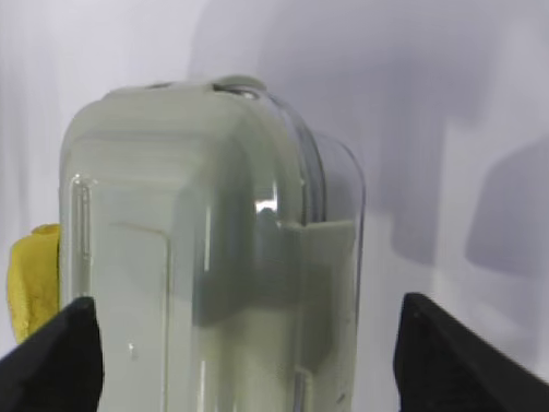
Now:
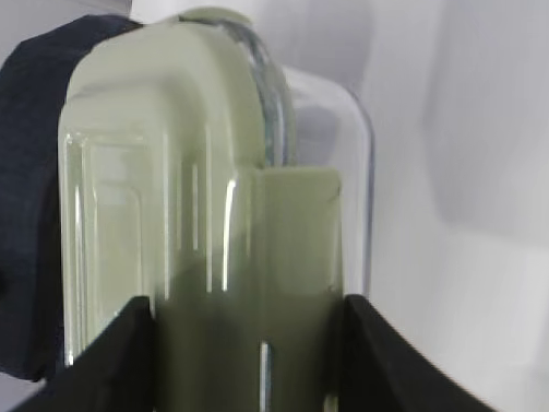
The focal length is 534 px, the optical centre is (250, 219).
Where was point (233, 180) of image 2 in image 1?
moved
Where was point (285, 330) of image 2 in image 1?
moved
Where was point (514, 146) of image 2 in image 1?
[15, 55]
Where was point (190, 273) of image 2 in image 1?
moved
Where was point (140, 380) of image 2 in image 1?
on the gripper
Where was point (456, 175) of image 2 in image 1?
out of view
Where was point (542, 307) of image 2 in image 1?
[40, 155]
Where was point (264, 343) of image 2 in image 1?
moved
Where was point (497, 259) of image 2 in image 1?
[21, 134]
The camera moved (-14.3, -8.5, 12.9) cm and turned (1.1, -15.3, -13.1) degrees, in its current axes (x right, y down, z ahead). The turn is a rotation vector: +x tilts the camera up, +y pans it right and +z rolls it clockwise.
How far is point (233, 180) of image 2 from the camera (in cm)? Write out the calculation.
In image 1: it moved, so can't triangulate
Depth by eye ≈ 9.3 cm
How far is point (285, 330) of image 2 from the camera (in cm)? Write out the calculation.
In image 1: it moved, so can't triangulate
Depth by eye ≈ 9.6 cm
